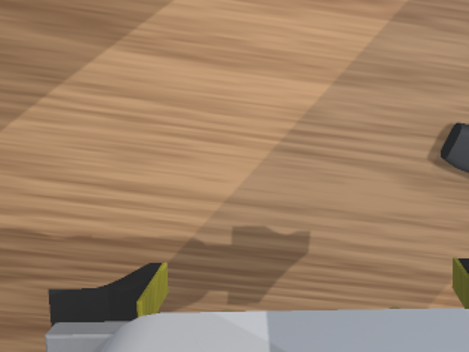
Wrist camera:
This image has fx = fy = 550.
The camera sees the spot at pixel x=227, y=308 at a depth of 0.243 m.
Compared with the jaws, the spot at pixel x=227, y=308 is off to the left.
